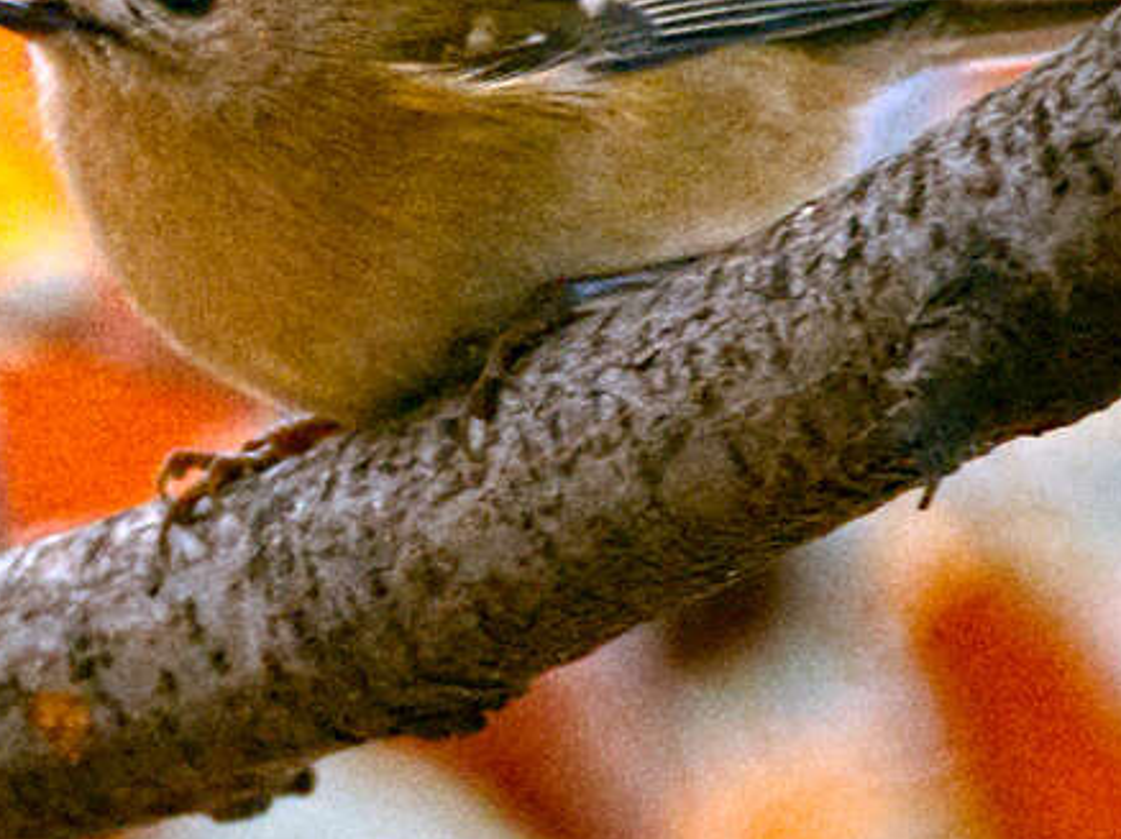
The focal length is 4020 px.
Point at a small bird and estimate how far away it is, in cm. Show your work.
Location: (441, 116)
Edge pixels: (62, 147), (1117, 3)
Size in the image = sqrt((1117 - 62)^2 + (147 - 3)^2) = 1065 px
Real size ≈ 9.0 cm
Distance from the camera = focal length * real size / size in the image = 4020 * 9.0 / 1065 = 34.0 cm
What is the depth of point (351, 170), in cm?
32.8
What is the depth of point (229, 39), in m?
0.349
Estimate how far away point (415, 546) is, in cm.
26.7
